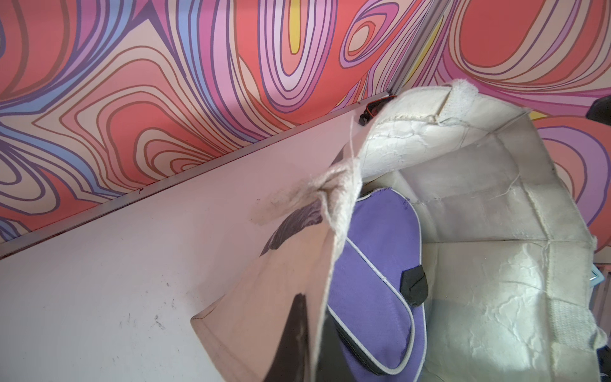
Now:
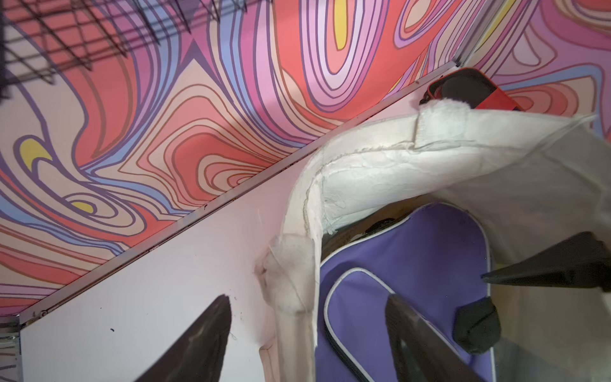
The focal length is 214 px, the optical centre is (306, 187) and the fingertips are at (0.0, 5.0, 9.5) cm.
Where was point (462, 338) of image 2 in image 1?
[406, 294]
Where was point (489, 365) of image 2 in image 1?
[421, 313]
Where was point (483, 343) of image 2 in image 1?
[419, 298]
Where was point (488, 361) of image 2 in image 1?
[421, 311]
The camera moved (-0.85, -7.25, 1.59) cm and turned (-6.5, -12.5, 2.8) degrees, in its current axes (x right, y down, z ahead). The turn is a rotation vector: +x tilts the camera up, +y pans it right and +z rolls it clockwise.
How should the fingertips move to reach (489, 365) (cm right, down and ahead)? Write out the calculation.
In image 1: (421, 313)
Lens distortion: small
With the camera's turn undone = (421, 313) rotated by (6.5, 12.5, -2.8) degrees = (487, 292)
Parallax in y = 292 - 365 = -73 px
Pixels from centre = 292 - 187 = 105 px
Depth = (focal length × move down - pixels from centre × move ahead) / parallax = (214 × (-7.25) - 105 × 1.59) / (-73) = (-1551.5 - 166.95) / (-73) = -1718.45 / (-73) = 23.5 cm
Right of the camera ≈ 20.2 cm
Down from the camera ≈ 18.3 cm
Offset = (right, down, depth) - fingertips = (20.2, 18.3, 23.5) - (0.0, 5.0, 9.5) = (20.2, 13.3, 14.0) cm
Between the fingers? no
